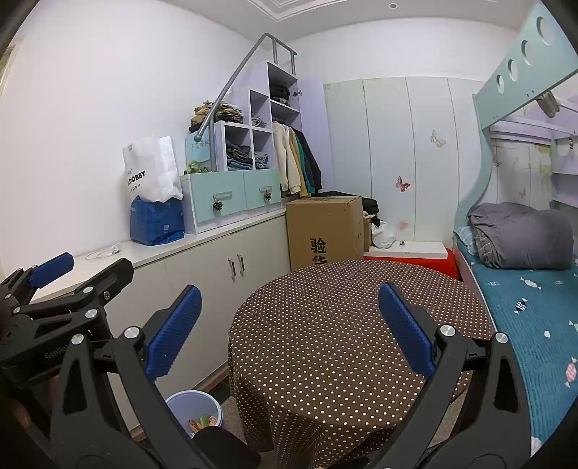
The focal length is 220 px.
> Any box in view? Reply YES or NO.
YES
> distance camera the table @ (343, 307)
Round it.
about 45 cm
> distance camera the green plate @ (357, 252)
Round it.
not visible
